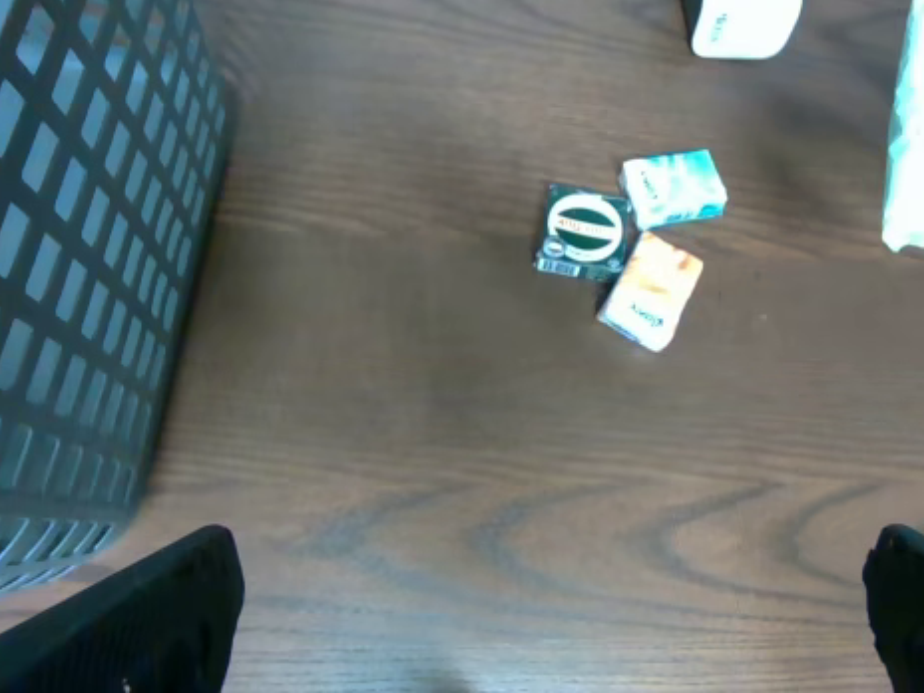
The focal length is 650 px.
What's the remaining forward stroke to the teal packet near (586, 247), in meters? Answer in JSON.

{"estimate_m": 0.384}

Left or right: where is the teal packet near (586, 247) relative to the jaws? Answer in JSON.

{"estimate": "right"}

